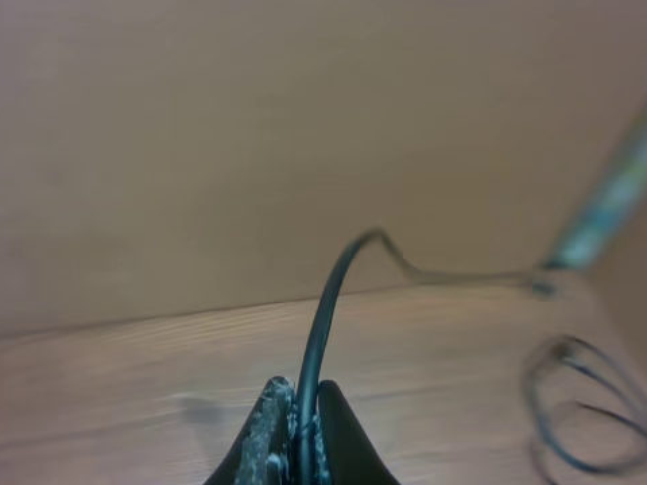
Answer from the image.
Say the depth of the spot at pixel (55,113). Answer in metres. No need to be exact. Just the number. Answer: 0.42
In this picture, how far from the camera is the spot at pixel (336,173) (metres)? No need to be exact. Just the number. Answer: 0.53
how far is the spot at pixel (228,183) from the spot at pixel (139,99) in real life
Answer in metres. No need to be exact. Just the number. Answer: 0.14
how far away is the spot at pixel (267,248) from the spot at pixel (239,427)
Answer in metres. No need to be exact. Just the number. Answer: 0.25
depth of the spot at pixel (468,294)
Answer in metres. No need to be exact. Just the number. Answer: 0.73
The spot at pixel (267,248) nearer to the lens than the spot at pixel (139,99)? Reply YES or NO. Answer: NO
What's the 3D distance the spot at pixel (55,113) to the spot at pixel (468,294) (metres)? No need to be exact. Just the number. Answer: 0.63
